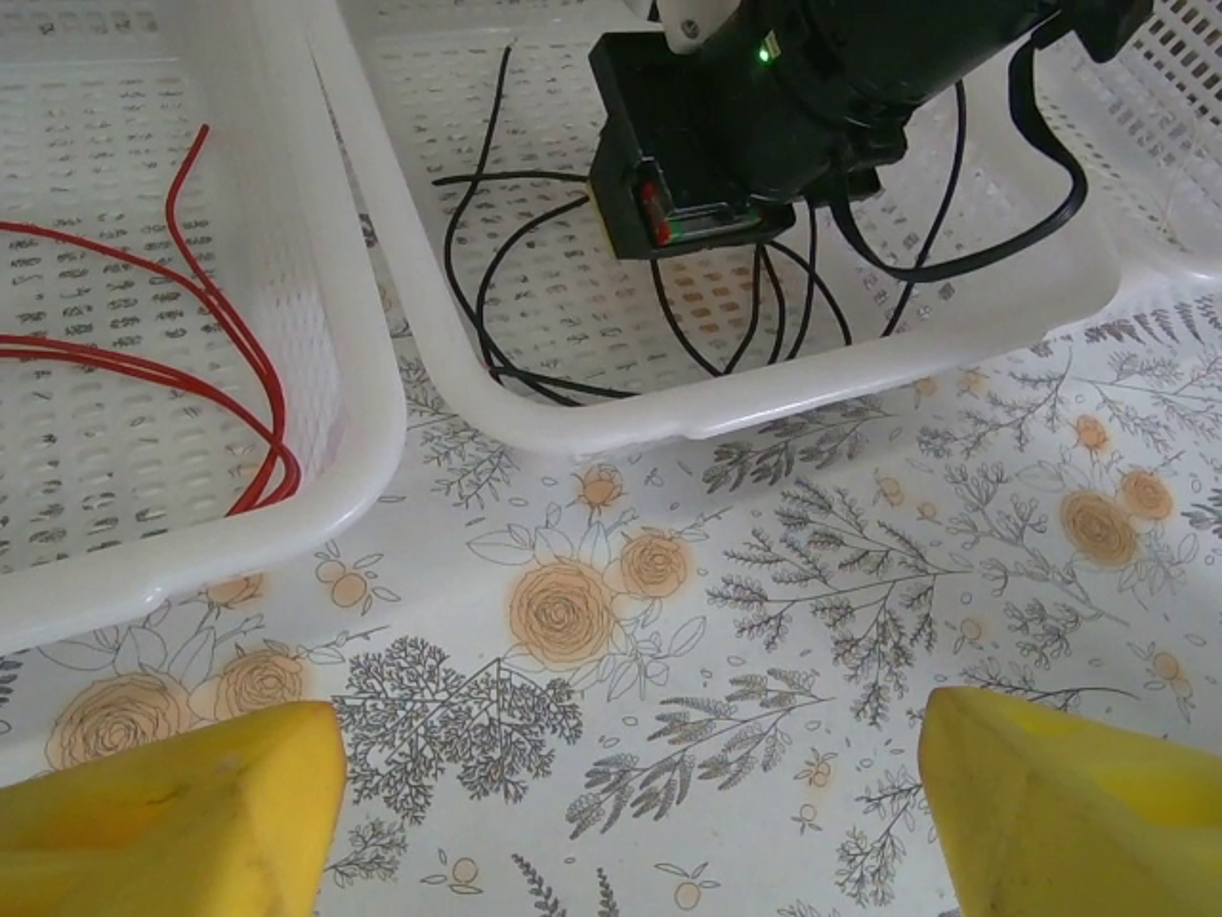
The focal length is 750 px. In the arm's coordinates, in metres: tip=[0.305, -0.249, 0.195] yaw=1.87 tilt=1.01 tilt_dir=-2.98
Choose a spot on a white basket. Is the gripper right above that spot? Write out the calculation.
White basket: at (121, 467)
Spot straight below the gripper: (512, 837)
Gap right in the image ≈ -0.149 m
Gap up in the image ≈ 0.116 m
Image right, in the arm's axes = (cos(yaw), sin(yaw)) = (cos(1.87), sin(1.87)) = (-0.295, 0.956)
Image up, in the arm's axes = (-sin(yaw), cos(yaw)) = (-0.956, -0.295)
Move = gap right × image right + gap up × image up = -0.149 × (-0.295, 0.956) + 0.116 × (-0.956, -0.295) = (-0.067, -0.177) m
Goal = tip + move = (0.305, -0.249) + (-0.067, -0.177) = (0.238, -0.426) m
Distance to move = √((-0.067)² + (-0.177)²) = 0.189 m
Lined up (within 0.02 m)? 0.189 ≥ 0.02, so no
